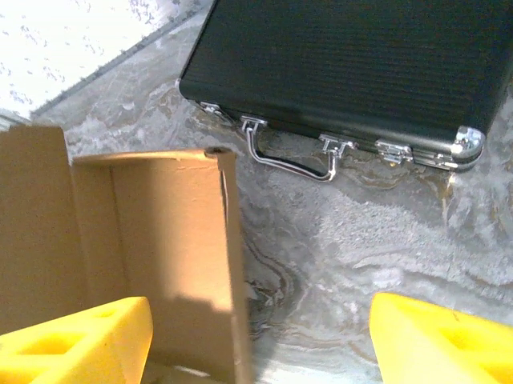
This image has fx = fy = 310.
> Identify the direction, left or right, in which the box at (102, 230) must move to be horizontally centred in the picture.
right
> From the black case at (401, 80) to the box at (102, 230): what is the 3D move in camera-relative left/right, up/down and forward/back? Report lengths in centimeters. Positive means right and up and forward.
[-24.9, -11.5, 7.3]
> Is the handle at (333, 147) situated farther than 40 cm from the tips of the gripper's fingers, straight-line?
nope
